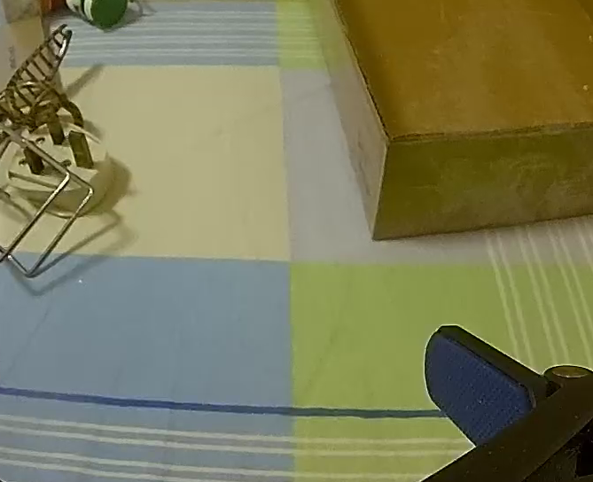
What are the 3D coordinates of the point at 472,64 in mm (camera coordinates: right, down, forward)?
(112, -108, 396)

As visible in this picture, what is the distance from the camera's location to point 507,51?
40.6 centimetres

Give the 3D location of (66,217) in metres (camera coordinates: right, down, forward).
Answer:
(-0.115, -0.011, 0.321)

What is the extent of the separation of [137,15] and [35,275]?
21.7 centimetres

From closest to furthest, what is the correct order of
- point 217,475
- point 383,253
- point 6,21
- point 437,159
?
point 217,475
point 437,159
point 383,253
point 6,21

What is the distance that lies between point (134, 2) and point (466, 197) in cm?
28.1

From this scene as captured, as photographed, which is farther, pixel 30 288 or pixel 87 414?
pixel 30 288

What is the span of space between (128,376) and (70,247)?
7.7 cm

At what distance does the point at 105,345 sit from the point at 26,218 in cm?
8.9

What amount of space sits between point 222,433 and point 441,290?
117 millimetres

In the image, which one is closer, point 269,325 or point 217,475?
point 217,475

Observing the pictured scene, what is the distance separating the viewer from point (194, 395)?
0.266 meters

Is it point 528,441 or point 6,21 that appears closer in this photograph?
point 528,441

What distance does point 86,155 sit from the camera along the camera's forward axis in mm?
319

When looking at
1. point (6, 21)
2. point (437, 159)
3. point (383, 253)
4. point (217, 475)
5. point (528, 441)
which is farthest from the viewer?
point (6, 21)

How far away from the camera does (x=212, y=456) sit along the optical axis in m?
0.251

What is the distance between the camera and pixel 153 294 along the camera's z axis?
296mm

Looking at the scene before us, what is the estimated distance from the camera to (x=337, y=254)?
312mm

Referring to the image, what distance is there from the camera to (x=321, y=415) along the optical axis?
0.263 m

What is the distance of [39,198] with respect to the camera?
0.318 metres

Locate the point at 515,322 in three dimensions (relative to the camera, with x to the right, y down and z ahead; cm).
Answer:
(10.0, 3.8, 29.0)

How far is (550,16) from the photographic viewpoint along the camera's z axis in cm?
43.2

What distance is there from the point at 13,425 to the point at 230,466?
0.301 feet
